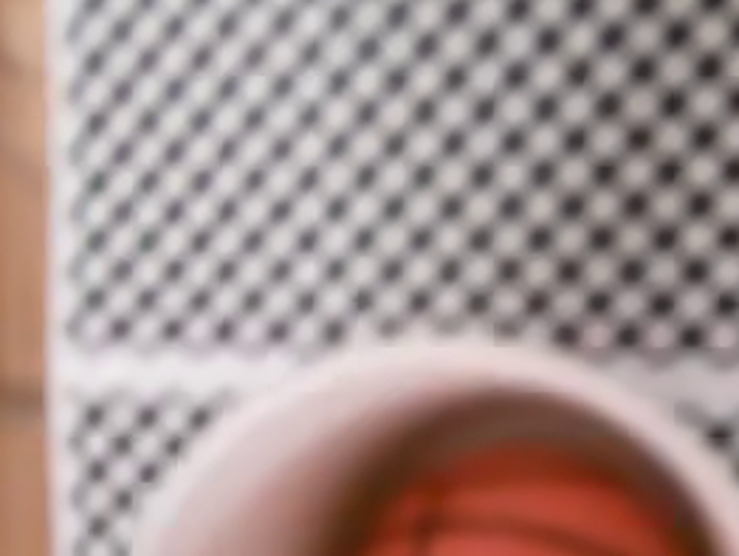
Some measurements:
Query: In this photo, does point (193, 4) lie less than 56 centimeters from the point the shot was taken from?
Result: yes
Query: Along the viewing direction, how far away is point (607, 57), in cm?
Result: Somewhere near 20.4 centimeters.
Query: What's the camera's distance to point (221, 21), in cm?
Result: Roughly 23.1 centimeters from the viewpoint.
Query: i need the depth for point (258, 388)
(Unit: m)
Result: Somewhere near 0.228 meters.
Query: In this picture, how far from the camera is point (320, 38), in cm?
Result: Depth: 22.4 centimeters.
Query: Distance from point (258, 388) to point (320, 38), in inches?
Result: About 3.1 inches, straight-line.
